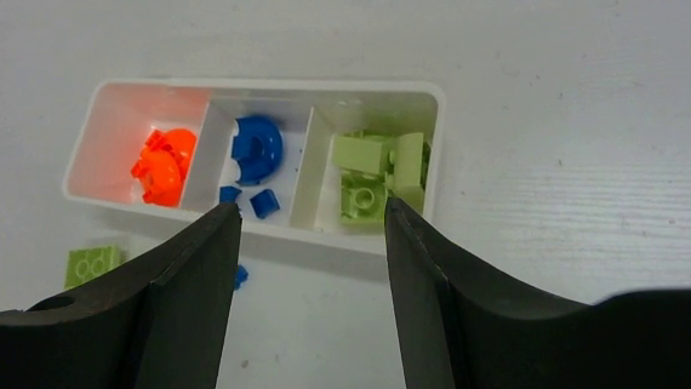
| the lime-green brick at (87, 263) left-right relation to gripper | Left |
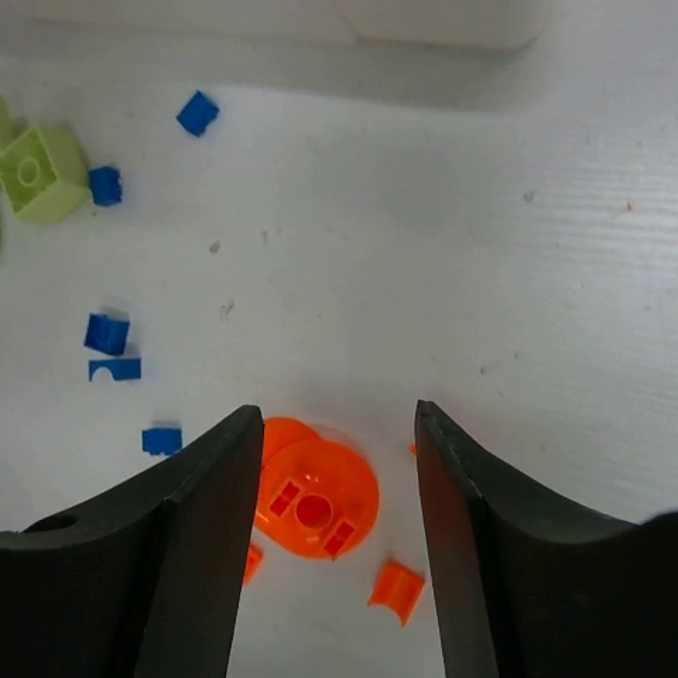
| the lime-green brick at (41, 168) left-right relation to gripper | Left |
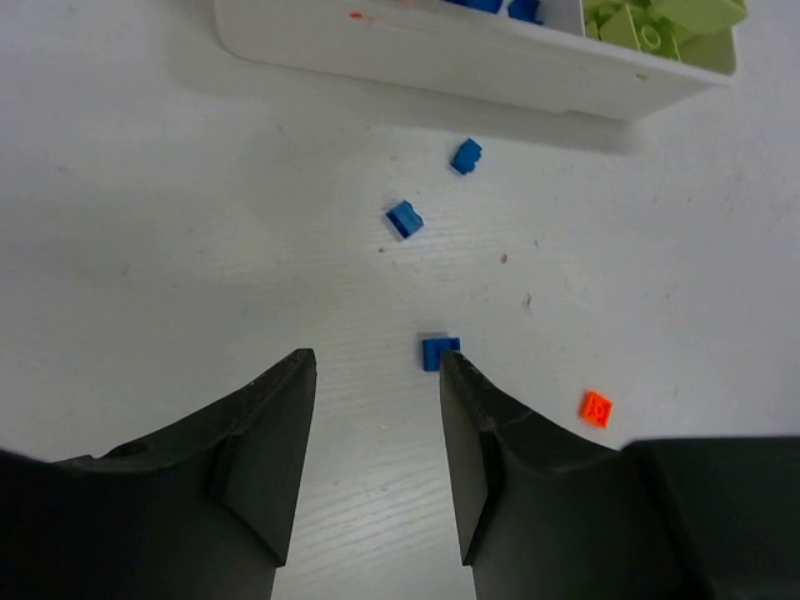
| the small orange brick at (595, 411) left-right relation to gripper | Right |
